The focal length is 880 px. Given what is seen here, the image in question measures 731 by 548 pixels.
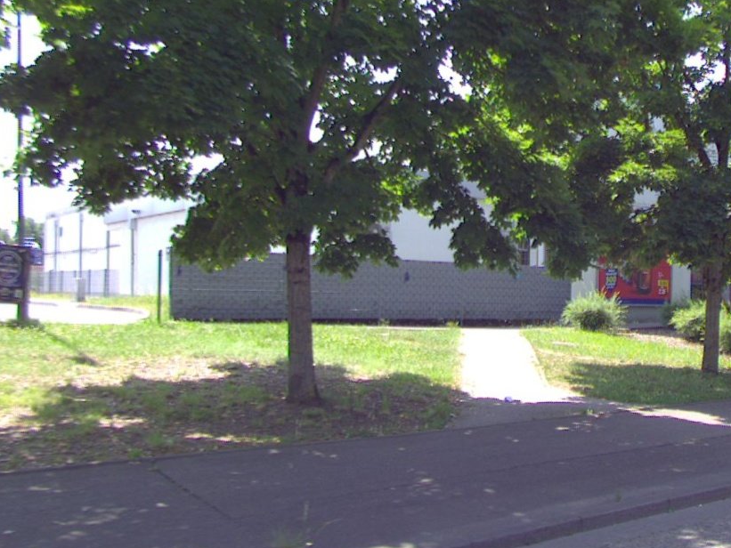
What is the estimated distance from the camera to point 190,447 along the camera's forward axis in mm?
7855

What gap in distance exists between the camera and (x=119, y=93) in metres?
7.99

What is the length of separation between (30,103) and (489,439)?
4909 millimetres

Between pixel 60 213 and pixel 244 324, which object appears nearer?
pixel 244 324

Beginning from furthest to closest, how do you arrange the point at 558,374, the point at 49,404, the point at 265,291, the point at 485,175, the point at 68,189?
the point at 265,291 > the point at 558,374 > the point at 68,189 > the point at 485,175 > the point at 49,404

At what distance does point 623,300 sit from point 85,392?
62.1 ft

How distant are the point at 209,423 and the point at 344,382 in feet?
9.85

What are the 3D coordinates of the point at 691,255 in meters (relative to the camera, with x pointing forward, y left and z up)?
(12.13, -4.64, 0.26)

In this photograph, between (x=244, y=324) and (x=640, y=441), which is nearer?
(x=640, y=441)

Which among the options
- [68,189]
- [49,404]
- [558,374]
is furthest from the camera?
[558,374]

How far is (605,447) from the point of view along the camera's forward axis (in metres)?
8.23

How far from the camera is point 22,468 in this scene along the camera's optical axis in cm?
693

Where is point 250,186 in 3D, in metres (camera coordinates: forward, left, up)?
(10.59, 1.30, 0.97)

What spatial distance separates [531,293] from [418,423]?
49.2 feet

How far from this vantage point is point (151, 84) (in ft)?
23.3

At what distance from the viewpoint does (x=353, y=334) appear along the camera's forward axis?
16208 mm

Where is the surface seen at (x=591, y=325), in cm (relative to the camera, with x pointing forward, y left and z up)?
(2197, -576, -126)

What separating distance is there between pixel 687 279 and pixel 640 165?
17.7 meters

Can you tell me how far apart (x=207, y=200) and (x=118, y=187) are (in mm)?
1244

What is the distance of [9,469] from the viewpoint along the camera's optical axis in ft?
22.6

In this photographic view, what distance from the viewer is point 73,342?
13300 millimetres

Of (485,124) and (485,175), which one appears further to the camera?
(485,124)

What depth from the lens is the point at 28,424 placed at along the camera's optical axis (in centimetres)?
860
